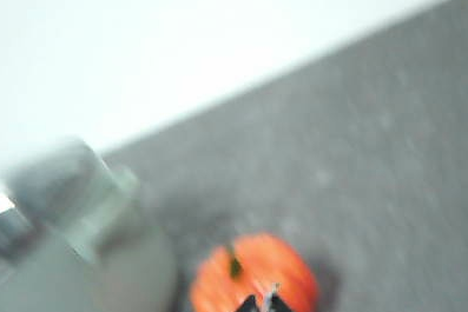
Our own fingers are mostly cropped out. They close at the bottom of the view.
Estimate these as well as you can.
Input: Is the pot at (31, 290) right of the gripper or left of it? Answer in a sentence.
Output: To center on the pot, the arm must translate left.
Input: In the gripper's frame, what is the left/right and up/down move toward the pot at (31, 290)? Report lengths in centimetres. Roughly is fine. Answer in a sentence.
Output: To line the gripper up with the pot at (31, 290) in its own frame, it should move 14 cm left and 9 cm down.
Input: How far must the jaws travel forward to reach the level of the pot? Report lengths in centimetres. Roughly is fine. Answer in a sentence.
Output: Ignoring sideways offset, the pot is ahead of the fingertips along the gripper's pointing direction by 17 cm.
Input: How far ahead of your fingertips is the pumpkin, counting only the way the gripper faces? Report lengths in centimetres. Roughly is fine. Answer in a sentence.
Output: Projected onto the approach axis, the distance from the fingertips to the pumpkin comes to 18 cm.
